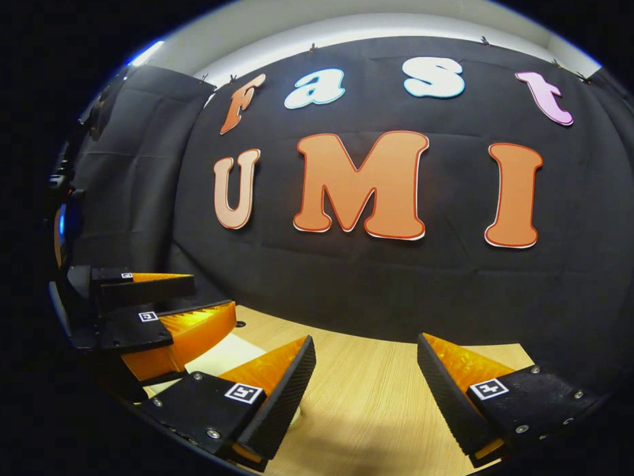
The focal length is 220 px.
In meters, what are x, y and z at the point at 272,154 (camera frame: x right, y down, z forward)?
(-0.145, -0.286, 0.609)

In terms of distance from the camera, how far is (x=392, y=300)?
50.5 centimetres

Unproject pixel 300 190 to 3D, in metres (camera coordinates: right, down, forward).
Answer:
(-0.049, -0.145, 0.573)

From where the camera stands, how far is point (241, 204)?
0.68m

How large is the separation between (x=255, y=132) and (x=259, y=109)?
0.383ft

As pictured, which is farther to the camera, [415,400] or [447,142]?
[447,142]

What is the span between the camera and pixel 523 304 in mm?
327

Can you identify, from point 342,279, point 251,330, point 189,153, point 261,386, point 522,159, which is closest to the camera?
point 261,386

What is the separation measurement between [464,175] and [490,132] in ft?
0.50

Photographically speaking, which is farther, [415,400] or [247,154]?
[247,154]

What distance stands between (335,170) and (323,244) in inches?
8.61

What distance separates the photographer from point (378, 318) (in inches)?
21.11

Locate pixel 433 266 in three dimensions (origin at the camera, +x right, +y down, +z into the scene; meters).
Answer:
(0.264, 0.075, 0.437)

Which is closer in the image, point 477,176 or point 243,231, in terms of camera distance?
point 477,176

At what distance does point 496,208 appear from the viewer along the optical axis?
0.34 m

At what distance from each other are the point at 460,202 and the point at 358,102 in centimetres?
39.6

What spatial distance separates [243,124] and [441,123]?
66.9 cm

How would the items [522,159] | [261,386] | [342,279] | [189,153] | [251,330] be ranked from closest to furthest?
[261,386] < [522,159] < [342,279] < [251,330] < [189,153]

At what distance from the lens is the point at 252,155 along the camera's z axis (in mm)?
639

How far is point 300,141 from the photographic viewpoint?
1.827 feet

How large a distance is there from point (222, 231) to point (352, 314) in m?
0.56

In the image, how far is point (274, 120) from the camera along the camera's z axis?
0.60 meters

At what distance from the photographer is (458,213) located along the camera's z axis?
0.39 m
